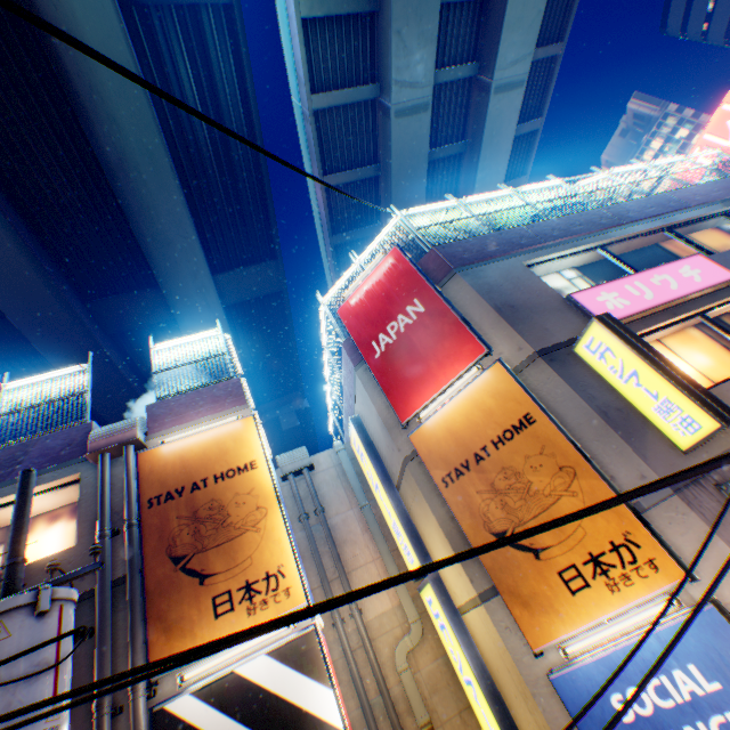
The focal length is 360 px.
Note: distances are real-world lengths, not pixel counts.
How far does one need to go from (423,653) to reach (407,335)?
7.94m

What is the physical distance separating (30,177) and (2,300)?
571 cm

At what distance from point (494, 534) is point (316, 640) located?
143 inches

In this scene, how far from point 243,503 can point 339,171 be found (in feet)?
58.3

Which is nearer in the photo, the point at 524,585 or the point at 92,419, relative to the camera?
the point at 524,585

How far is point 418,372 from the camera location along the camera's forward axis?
8.72m

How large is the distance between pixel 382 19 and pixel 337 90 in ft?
10.2

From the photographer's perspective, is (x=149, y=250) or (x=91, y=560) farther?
(x=149, y=250)

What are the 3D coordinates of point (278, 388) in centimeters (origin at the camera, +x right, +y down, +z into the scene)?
(-755, 205, 3200)

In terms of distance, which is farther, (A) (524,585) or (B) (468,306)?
(B) (468,306)

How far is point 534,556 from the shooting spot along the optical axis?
6.29 meters

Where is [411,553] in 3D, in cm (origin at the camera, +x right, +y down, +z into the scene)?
(118, 482, 932)

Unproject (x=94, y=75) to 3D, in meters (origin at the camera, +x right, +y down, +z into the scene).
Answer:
(-9.54, -10.19, 12.86)

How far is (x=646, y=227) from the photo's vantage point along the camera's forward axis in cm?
1076

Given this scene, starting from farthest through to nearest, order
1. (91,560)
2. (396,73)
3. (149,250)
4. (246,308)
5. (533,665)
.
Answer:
(246,308)
(149,250)
(396,73)
(91,560)
(533,665)

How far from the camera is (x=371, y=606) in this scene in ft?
31.9

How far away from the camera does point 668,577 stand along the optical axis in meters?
5.19

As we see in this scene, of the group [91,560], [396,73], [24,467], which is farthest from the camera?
[396,73]

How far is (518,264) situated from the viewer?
9.34 metres

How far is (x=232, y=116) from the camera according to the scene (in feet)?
55.0

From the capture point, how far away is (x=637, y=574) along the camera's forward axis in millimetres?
5414

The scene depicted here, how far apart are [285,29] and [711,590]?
69.8 ft

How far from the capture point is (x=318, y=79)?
1619 cm
